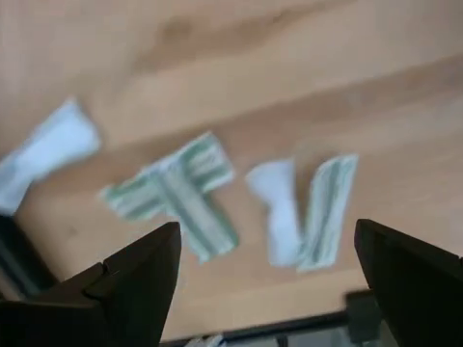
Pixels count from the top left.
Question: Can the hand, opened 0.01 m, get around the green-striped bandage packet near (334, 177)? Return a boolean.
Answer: False

